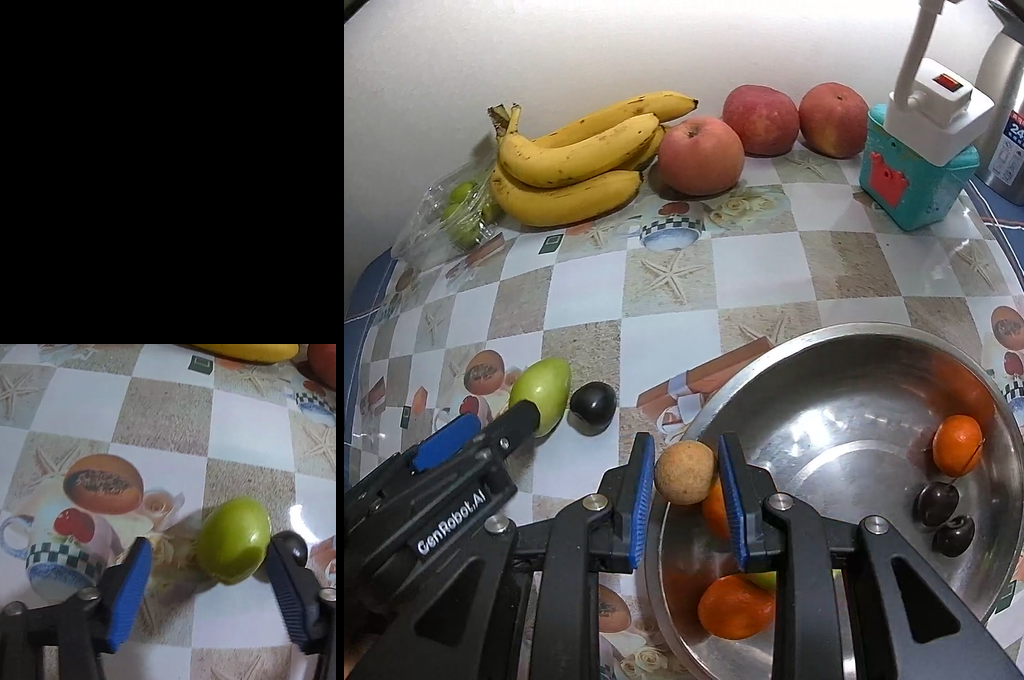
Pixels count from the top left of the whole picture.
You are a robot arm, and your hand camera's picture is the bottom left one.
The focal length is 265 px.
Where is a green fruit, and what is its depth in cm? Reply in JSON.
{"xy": [232, 540], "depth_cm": 12.8}
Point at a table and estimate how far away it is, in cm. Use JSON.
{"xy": [245, 411], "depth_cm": 20.7}
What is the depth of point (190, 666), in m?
0.12
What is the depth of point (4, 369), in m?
0.17
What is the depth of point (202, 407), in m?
0.20
